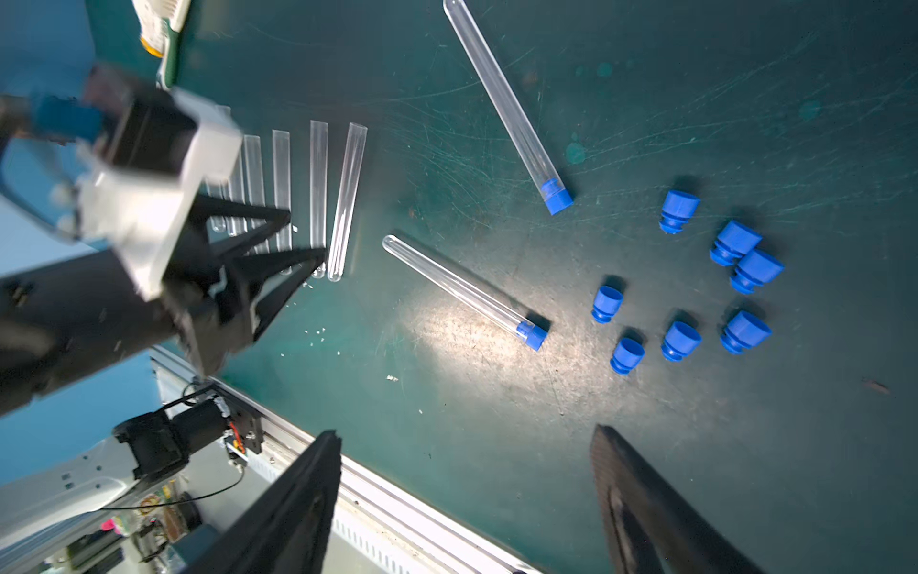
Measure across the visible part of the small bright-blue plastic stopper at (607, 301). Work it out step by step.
Real size: about 2.3 cm
Edge pixels: (597, 322), (614, 288)
Size in pixels = sqrt((614 - 597)^2 + (322 - 288)^2) = 38 px
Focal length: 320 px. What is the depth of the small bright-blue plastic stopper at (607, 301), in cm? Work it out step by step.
Distance from the camera = focal length * real size / size in pixels = 320 * 2.3 / 38 = 19.4 cm
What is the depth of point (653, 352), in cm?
20.8
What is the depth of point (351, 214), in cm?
31.6
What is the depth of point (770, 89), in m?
0.160
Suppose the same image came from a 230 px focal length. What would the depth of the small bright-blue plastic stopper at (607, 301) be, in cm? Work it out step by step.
Distance from the camera = focal length * real size / size in pixels = 230 * 2.3 / 38 = 13.9 cm
